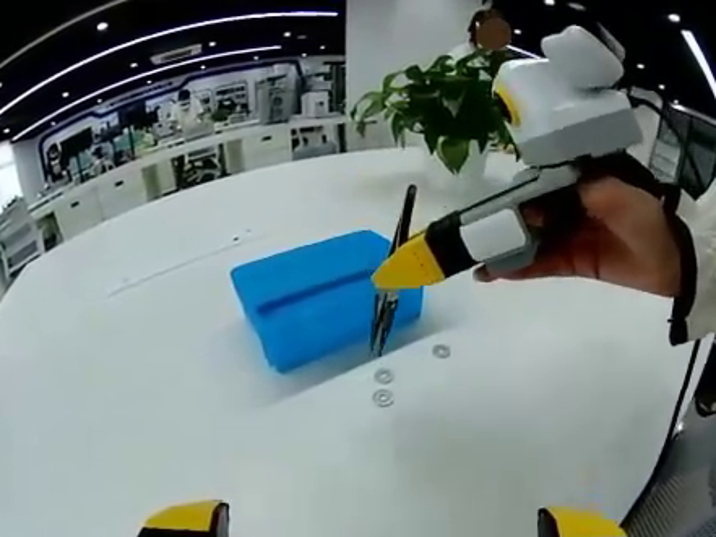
What is the distance between the camera and the green plant at (450,99)?
(A) 12.3 inches (B) 21.1 inches
B
Straight-line distance, the green plant at (450,99) to point (453,67)?
(A) 5.0 inches (B) 10.5 inches (C) 22.1 inches (D) 2.4 inches
A
Say which is more distant from the camera: point (320,443) or point (453,67).
(A) point (320,443) (B) point (453,67)
B
Find the real distance, not the image one, between point (560,377) and point (172,96).
(A) 252.8 inches (B) 437.8 inches (C) 146.0 inches (D) 84.3 inches
A
Give the depth of point (560,377) relative to the camera.
(A) 1.3 inches (B) 10.0 inches (C) 2.6 inches (D) 5.1 inches
B
